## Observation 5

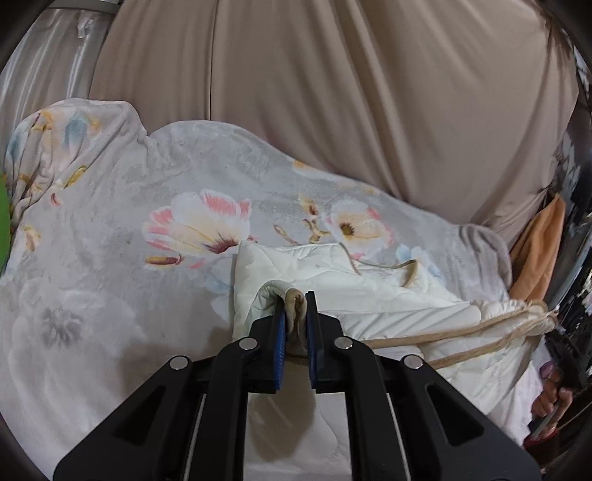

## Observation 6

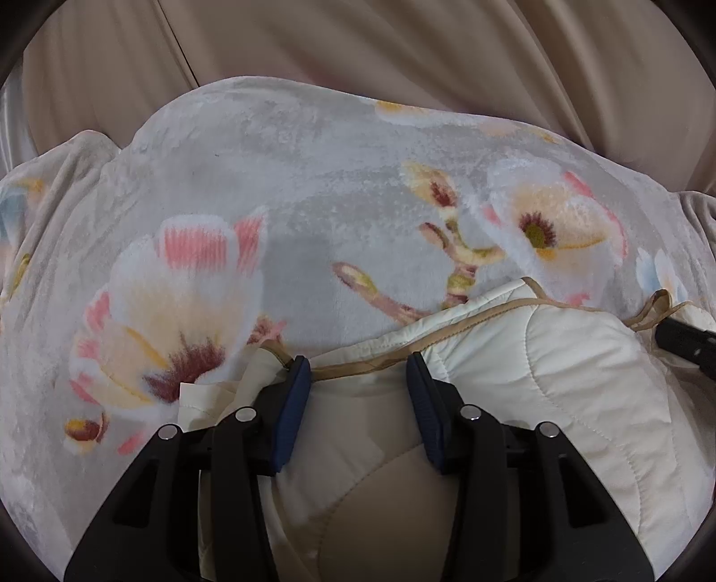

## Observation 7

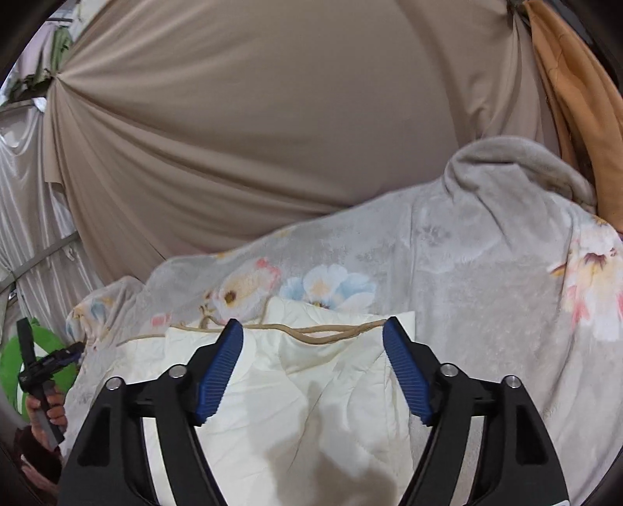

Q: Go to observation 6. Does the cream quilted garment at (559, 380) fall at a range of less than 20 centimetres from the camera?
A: yes
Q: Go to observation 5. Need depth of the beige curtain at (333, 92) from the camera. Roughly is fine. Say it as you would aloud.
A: forty-four centimetres
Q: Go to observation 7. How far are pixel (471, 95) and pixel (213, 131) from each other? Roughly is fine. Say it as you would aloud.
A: fifty-seven centimetres
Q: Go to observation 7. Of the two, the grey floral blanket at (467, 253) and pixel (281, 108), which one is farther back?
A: pixel (281, 108)
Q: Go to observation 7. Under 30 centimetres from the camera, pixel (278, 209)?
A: no
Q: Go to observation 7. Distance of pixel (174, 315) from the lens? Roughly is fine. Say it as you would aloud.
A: fifty-three centimetres
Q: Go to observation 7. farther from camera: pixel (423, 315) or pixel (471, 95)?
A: pixel (471, 95)
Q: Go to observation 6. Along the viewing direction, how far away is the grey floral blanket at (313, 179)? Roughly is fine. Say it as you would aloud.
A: twenty-one centimetres
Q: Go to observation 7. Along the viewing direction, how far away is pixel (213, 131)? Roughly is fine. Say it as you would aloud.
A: forty-six centimetres
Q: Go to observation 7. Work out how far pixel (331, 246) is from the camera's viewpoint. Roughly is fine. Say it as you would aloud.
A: forty-six centimetres
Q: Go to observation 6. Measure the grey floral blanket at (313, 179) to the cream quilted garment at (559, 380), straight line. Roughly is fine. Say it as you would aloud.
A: twenty-two centimetres
